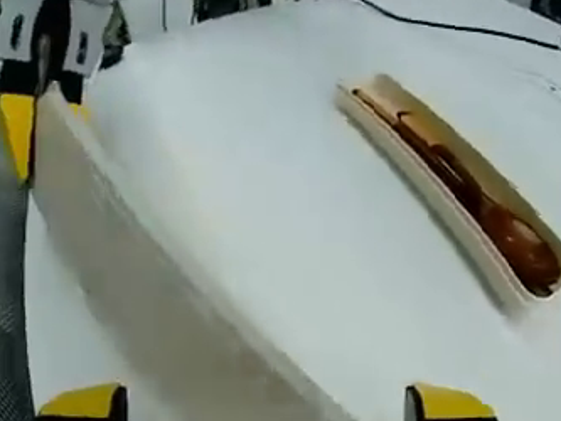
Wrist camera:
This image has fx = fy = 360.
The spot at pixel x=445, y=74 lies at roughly 361 millimetres from the camera.
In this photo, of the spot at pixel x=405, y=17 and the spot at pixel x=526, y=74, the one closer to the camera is the spot at pixel x=526, y=74.
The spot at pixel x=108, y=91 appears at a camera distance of 393 millimetres.
